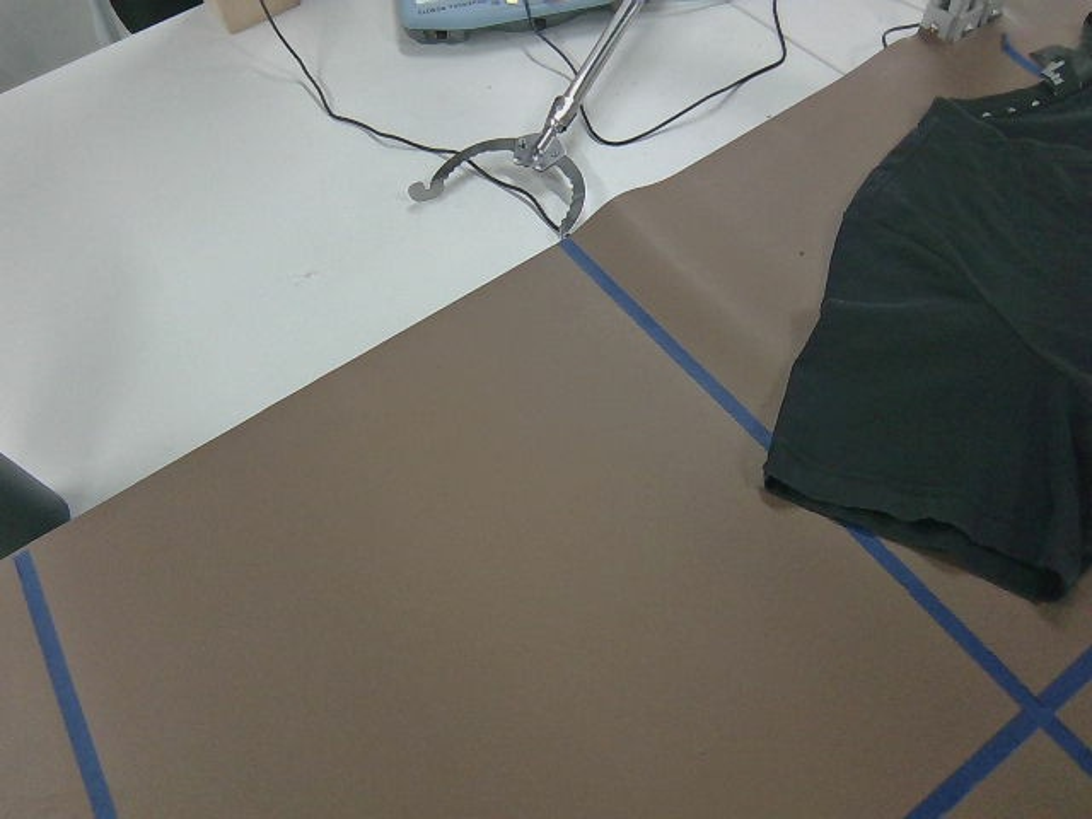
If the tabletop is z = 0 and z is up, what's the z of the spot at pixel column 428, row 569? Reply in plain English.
Measured up from the tabletop, the spot at pixel column 428, row 569 is at 0.000m.
